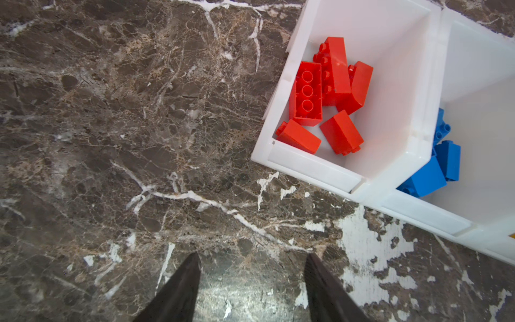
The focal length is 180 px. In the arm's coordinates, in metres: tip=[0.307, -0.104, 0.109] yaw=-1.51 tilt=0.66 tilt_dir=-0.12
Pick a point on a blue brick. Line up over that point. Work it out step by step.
Blue brick: pixel (448, 150)
Spot straight below the gripper: (236, 229)
Offset right in the image ≈ 0.232 m
Offset up in the image ≈ 0.078 m
Image right, in the arm's axes = (cos(yaw), sin(yaw)) = (cos(-1.51), sin(-1.51)) = (0.061, -0.998)
Image up, in the arm's axes = (-sin(yaw), cos(yaw)) = (0.998, 0.061)
Move = offset right * image right + offset up * image up = 0.232 * (0.061, -0.998) + 0.078 * (0.998, 0.061) = (0.092, -0.227) m
Goal = tip + move = (0.307, -0.104) + (0.092, -0.227) = (0.399, -0.331) m
Distance to move = sqrt(0.092^2 + (-0.227)^2) = 0.245 m
Lined up to begin with (within 0.02 m)? 0.245 >= 0.02, so no
